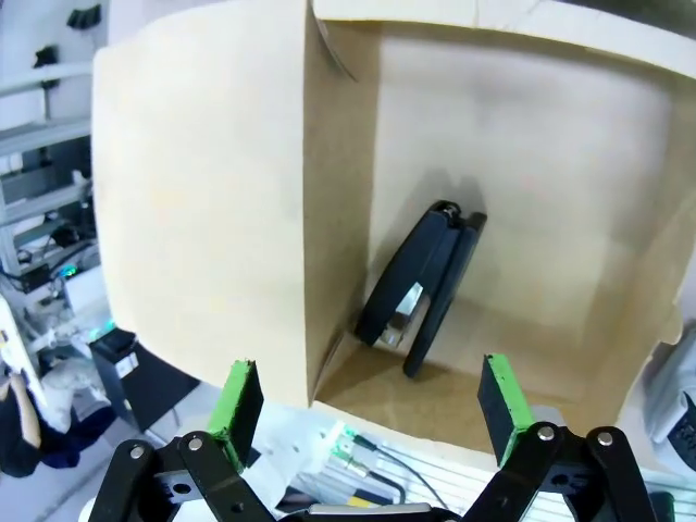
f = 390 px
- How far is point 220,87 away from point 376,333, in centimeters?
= 18.9
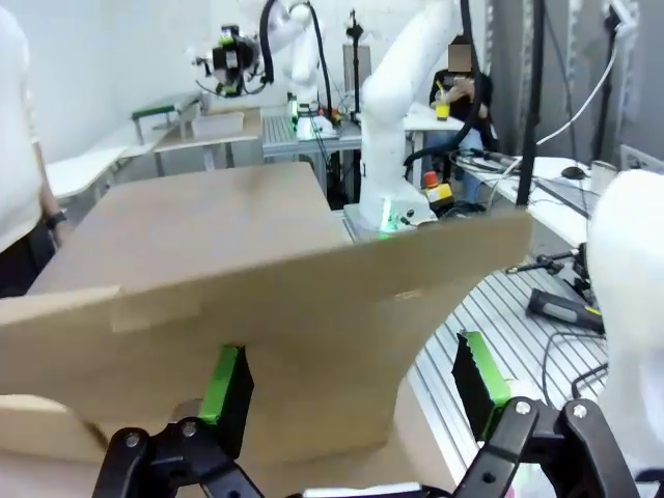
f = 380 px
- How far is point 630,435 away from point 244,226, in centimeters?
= 67.6
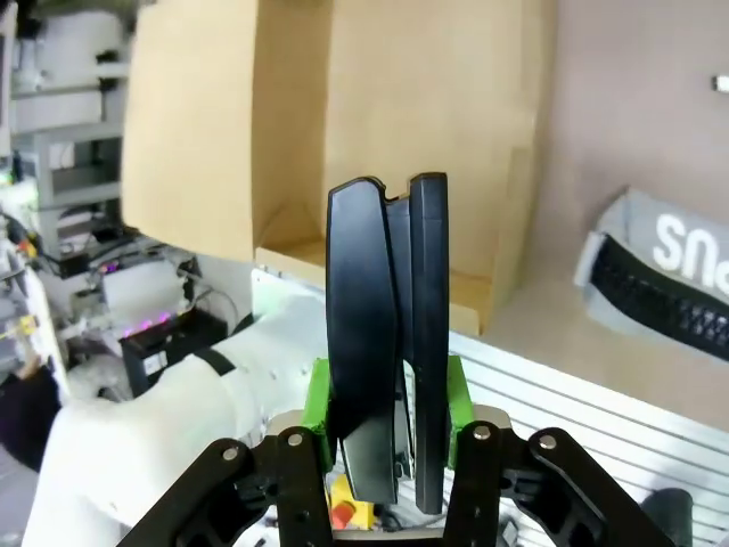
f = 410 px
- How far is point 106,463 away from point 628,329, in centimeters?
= 41.0
